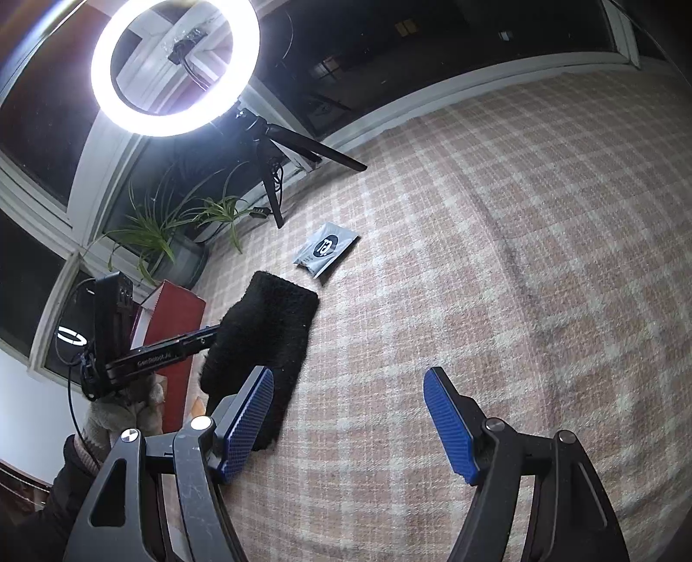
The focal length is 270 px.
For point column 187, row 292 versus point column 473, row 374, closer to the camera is point column 473, row 374.
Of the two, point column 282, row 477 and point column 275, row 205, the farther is point column 275, row 205.
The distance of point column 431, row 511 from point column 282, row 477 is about six inches.
